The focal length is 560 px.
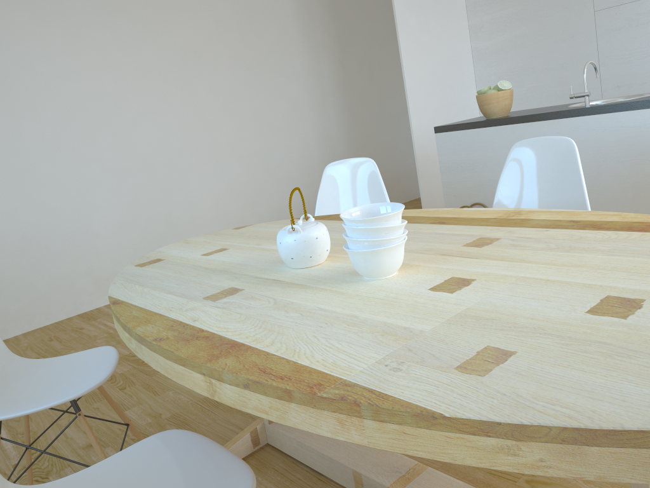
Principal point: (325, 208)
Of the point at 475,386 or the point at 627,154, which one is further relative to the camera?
the point at 627,154

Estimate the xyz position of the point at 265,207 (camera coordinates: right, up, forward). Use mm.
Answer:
(-557, 10, 5272)

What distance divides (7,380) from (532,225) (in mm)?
1669

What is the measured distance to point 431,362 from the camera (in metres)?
0.84

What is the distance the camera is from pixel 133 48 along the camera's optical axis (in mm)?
4438

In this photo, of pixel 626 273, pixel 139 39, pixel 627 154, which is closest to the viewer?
pixel 626 273

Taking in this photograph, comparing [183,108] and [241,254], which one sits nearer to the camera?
[241,254]

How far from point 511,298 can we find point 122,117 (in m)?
3.96

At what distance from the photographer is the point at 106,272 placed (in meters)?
4.31

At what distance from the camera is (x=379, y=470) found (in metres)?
1.62

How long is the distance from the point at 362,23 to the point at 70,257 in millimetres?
3807

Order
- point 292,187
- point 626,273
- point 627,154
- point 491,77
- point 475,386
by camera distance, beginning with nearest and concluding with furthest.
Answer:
point 475,386 → point 626,273 → point 627,154 → point 491,77 → point 292,187

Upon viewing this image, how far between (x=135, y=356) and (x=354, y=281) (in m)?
2.24

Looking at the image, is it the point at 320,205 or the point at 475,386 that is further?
the point at 320,205

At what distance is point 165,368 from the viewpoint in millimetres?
1119

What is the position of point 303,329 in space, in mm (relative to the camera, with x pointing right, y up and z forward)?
(-42, -229, 1066)

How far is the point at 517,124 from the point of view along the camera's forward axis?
296 cm

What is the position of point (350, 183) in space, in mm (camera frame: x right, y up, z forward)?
(121, 119, 2720)

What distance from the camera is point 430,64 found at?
4699mm

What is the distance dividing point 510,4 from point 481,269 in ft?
13.5

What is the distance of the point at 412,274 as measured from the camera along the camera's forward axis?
1292 mm

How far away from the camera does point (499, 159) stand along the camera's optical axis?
10.1 feet

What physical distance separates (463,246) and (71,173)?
351 centimetres
